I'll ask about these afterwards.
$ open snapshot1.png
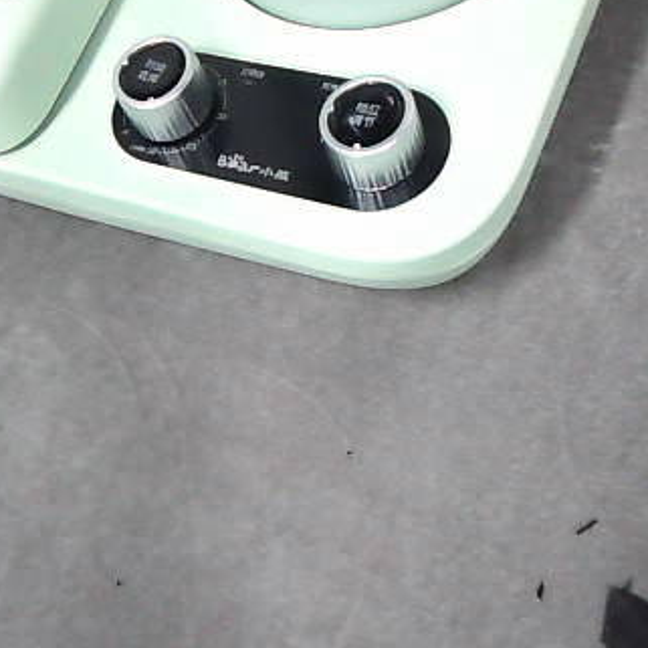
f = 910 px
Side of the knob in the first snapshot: left.
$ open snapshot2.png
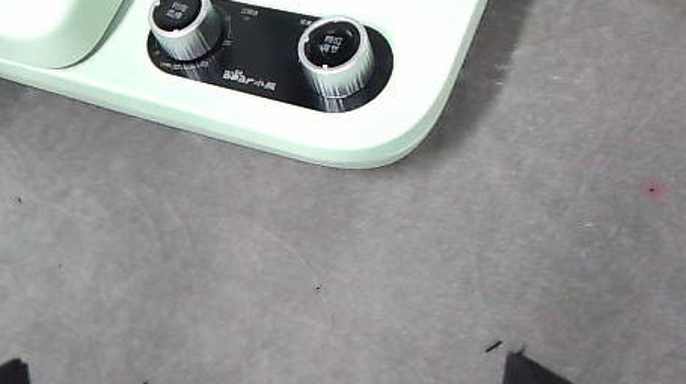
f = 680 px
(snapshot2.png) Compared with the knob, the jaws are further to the right in the image.
